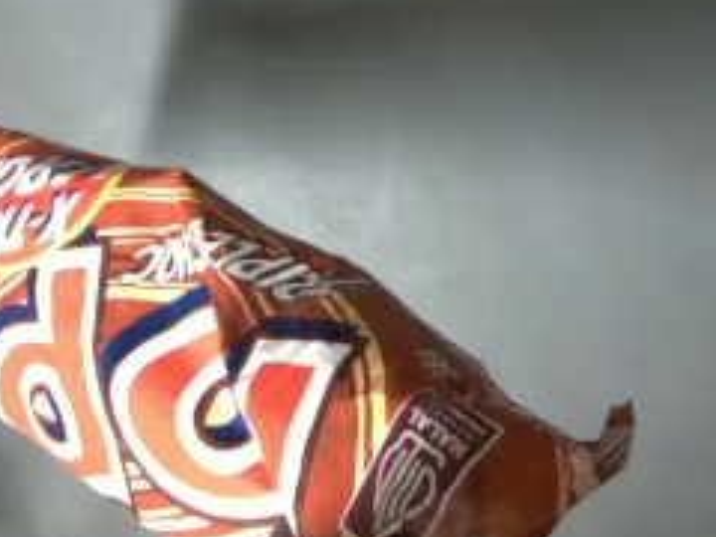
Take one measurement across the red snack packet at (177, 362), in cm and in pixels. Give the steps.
True size ≈ 3.3 cm
Opposite edges: (107, 496), (252, 222)
Size in the image = √((252 − 107)² + (496 − 222)²) = 310 px
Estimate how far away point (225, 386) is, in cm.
8.8
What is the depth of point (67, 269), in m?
0.11
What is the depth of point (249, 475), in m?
0.09
